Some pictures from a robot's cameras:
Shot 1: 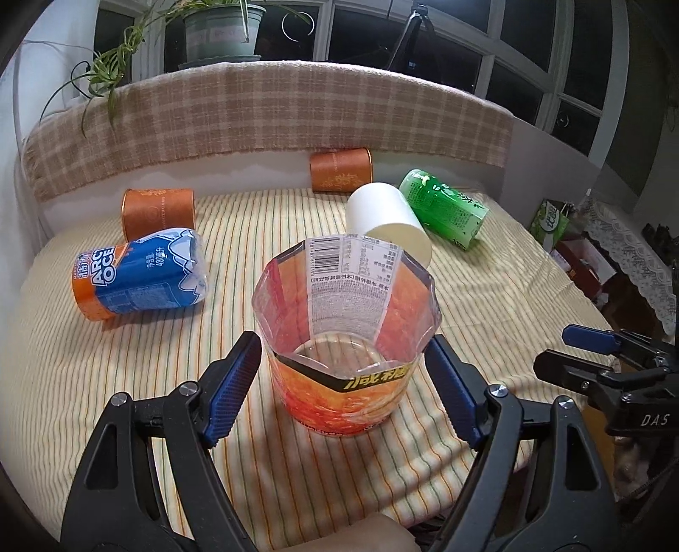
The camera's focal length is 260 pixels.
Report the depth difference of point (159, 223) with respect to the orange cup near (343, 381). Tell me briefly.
0.138 m farther.
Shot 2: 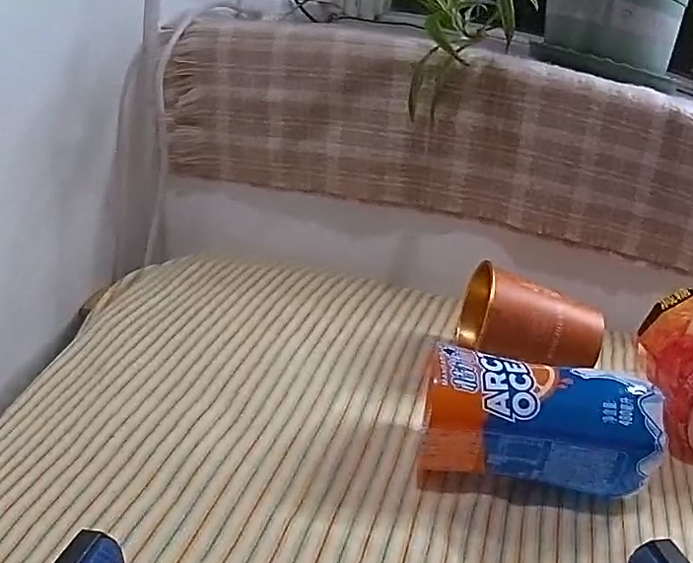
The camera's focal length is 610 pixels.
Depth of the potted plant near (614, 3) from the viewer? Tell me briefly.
Estimated at 0.448 m.
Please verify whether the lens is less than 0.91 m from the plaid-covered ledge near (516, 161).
yes
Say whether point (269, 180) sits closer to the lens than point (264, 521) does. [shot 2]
no
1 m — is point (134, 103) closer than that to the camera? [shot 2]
yes
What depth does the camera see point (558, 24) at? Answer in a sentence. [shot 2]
It's about 0.494 m away.
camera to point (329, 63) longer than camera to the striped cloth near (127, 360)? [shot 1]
yes
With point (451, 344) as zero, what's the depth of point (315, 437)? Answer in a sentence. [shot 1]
That's about -0.063 m.
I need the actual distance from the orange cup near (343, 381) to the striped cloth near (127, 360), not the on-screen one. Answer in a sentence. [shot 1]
The distance is about 0.185 m.
